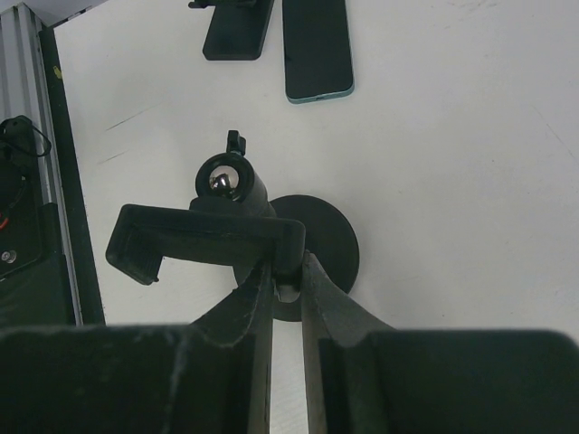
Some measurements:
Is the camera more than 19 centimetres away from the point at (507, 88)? Yep.
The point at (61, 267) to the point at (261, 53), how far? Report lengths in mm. Just about 313 millimetres.
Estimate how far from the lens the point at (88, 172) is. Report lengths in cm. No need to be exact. I'd estimate 40 centimetres.
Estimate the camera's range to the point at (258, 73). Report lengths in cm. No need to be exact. Roughly 39 centimetres.
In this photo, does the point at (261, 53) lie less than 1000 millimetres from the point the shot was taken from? Yep.
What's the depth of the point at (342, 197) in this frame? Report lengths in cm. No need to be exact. The point at (342, 197) sits about 32 centimetres away.
